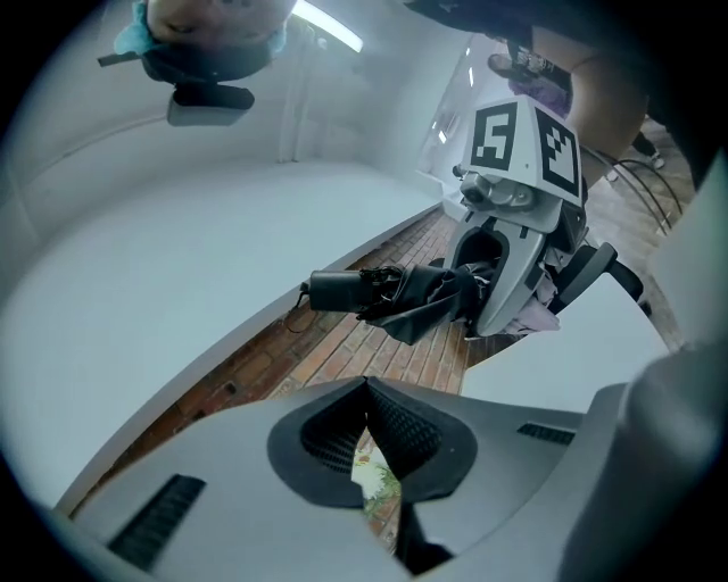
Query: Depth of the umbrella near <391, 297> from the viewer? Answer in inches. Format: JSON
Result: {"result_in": 5.1}
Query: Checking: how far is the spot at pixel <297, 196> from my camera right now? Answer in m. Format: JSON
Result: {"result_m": 0.898}
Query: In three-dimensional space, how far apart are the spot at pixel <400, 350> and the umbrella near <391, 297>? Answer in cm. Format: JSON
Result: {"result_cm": 53.5}
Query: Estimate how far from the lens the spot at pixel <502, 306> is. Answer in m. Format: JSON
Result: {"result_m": 0.110}
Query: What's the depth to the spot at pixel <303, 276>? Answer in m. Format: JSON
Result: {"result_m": 0.513}
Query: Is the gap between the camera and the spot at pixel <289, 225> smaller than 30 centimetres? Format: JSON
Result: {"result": false}
